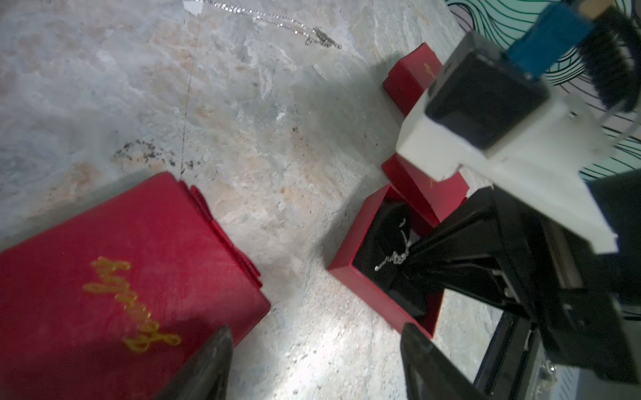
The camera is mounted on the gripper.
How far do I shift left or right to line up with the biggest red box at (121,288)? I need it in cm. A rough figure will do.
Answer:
For the biggest red box at (121,288): 8 cm to the left.
